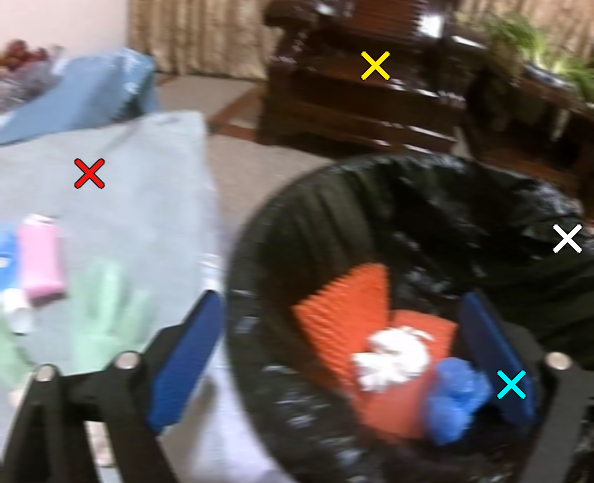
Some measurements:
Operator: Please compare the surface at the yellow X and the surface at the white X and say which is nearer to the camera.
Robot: the surface at the white X
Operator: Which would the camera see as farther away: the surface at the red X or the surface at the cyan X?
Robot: the surface at the red X
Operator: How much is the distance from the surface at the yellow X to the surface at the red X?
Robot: 1298mm
